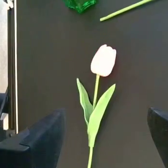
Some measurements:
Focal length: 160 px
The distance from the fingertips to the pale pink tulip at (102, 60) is 138 millimeters.
